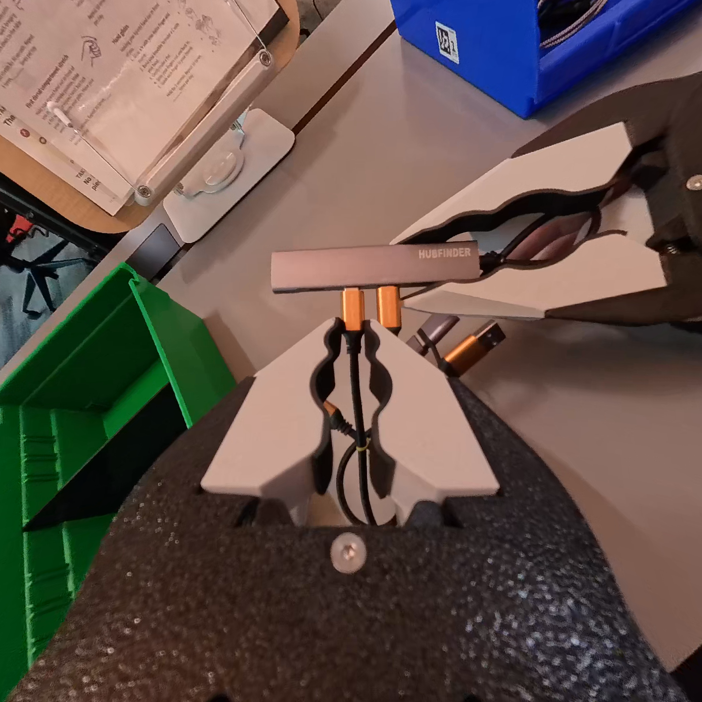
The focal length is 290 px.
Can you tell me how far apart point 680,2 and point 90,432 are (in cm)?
70.2

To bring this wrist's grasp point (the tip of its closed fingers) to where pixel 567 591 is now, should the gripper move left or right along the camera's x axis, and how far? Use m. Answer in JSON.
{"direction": "right", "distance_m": 0.036}

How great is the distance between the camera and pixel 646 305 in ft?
0.371

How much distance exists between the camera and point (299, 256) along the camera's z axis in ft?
0.492

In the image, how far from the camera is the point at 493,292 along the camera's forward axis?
0.428ft

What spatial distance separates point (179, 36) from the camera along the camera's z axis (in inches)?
11.41

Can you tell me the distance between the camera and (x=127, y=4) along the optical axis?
270 mm

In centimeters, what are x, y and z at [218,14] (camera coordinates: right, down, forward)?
(-13.2, -33.5, 29.4)

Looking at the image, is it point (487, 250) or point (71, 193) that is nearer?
point (487, 250)

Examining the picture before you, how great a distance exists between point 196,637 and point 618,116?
0.201 meters

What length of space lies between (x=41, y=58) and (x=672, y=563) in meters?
0.598

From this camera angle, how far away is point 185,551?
0.052 m

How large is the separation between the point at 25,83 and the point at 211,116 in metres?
0.153

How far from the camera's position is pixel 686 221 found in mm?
109

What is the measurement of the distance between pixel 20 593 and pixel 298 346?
12.76 inches

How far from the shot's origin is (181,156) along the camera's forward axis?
31.1cm

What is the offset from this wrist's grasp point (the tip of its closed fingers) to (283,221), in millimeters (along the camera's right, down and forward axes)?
(-86, -152, 224)

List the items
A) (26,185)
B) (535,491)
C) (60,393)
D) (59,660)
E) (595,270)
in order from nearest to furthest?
(59,660) < (535,491) < (595,270) < (26,185) < (60,393)

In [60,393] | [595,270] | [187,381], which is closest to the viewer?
[595,270]

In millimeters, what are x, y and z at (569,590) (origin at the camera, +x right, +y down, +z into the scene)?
(36, 40, 49)

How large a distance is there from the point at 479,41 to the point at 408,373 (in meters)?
0.362

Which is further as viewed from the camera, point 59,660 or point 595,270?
point 595,270

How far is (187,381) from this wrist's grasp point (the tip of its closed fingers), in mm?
149

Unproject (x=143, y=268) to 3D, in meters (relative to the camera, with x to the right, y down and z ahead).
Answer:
(-0.328, -0.131, 0.466)

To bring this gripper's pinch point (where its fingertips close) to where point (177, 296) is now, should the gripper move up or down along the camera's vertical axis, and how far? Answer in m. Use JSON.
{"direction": "up", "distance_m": 0.062}

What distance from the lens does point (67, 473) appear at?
307 mm

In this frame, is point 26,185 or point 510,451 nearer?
point 510,451
